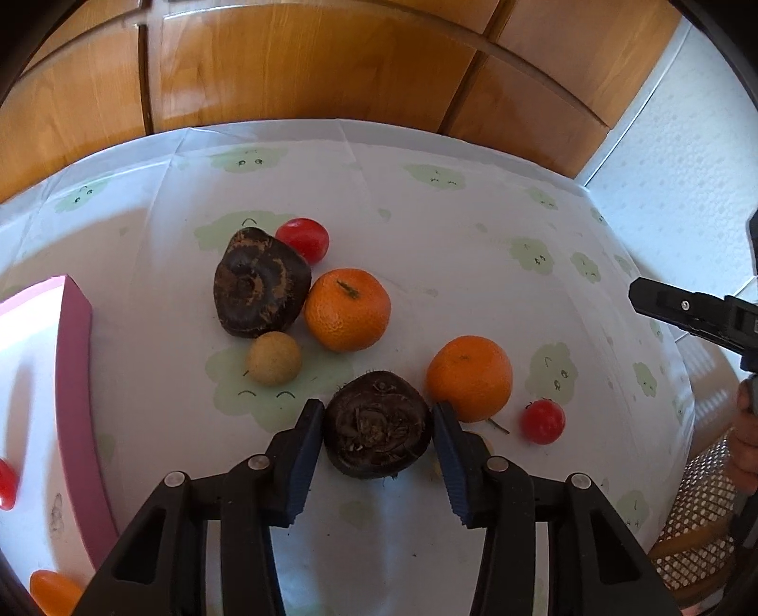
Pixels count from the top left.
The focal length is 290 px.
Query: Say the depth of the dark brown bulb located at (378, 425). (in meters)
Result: around 0.105 meters
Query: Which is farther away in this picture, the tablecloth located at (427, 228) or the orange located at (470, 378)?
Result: the tablecloth
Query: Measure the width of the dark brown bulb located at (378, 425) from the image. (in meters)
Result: around 0.044 meters
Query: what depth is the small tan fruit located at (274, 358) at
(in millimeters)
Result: around 116 millimeters
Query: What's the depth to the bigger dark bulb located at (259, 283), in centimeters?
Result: around 11.9 centimeters
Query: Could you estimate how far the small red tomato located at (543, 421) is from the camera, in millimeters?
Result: around 135 millimeters
